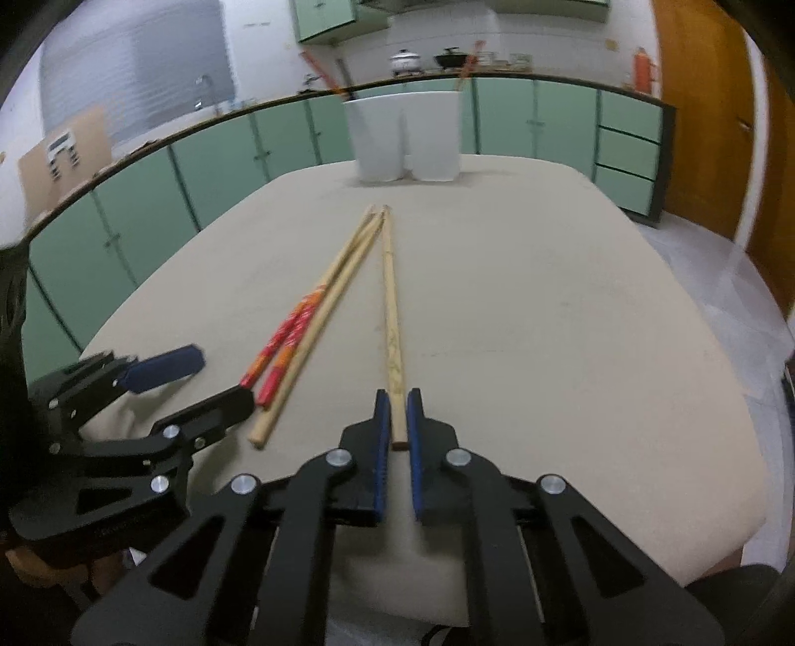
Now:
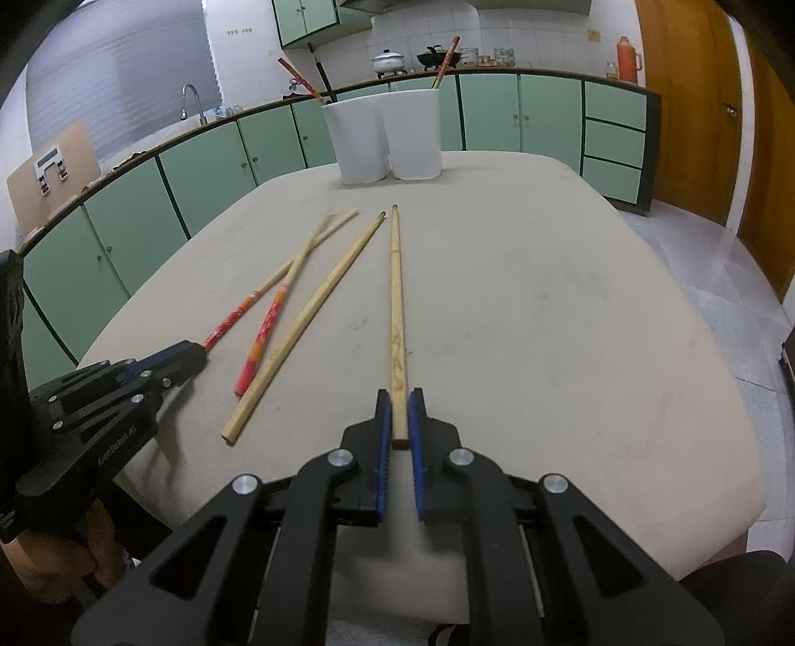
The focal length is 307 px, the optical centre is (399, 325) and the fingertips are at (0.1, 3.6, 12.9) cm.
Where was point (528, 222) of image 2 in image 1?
[547, 228]
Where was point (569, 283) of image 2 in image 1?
[585, 291]
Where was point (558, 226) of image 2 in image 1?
[575, 234]
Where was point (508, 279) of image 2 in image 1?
[526, 284]
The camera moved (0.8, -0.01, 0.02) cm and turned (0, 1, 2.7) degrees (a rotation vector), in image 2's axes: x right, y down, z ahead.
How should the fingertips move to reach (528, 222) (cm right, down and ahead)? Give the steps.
Match in image 1: (547, 228)
Lens distortion: too large to triangulate
Estimated depth ≈ 24.2 cm
Right of the camera ≈ 11.4 cm
Down from the camera ≈ -9.1 cm
From the fingertips = (right, down, depth) - fingertips = (11.4, -9.1, 24.2) - (0.1, 3.6, 12.9) = (11.3, -12.7, 11.3) cm
Between the fingers? no
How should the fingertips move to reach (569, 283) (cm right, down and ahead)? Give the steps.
Match in image 1: (585, 291)
Lens distortion: too large to triangulate
Estimated depth ≈ 17.5 cm
Right of the camera ≈ 11.0 cm
Down from the camera ≈ -2.7 cm
From the fingertips = (right, down, depth) - fingertips = (11.0, -2.7, 17.5) - (0.1, 3.6, 12.9) = (10.9, -6.3, 4.6) cm
Between the fingers? no
